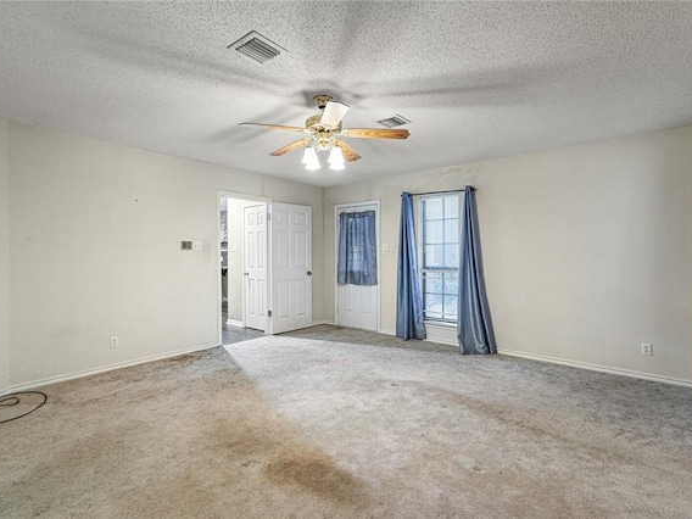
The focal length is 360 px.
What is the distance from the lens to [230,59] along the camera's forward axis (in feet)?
7.43

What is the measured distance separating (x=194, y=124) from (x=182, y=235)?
1.65 metres

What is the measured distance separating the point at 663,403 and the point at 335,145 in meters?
3.50

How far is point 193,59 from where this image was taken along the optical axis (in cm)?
226

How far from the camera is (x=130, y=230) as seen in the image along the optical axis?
13.3 feet

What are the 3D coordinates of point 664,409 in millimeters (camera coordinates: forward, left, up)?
(3045, -2567, -1214)

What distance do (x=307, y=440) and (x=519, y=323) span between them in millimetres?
3248

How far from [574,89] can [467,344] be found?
307 cm

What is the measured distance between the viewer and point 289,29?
1995 millimetres

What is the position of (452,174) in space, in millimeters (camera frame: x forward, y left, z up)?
(5114, -1470, 1174)

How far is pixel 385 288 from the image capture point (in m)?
5.87

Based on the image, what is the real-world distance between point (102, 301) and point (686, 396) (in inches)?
224

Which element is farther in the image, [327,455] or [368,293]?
[368,293]

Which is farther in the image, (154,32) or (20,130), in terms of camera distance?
(20,130)

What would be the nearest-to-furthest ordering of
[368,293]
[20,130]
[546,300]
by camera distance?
1. [20,130]
2. [546,300]
3. [368,293]

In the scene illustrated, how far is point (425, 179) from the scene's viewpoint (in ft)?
17.7

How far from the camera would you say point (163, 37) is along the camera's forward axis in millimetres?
2032

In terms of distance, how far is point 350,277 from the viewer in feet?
20.6

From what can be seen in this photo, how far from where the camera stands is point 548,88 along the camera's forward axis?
9.00 feet

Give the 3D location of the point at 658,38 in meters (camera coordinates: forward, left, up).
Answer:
(2.13, -1.76, 1.25)

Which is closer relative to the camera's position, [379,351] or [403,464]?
[403,464]

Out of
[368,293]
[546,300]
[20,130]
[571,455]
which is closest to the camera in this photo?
[571,455]

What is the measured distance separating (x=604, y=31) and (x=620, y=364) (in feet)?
11.0
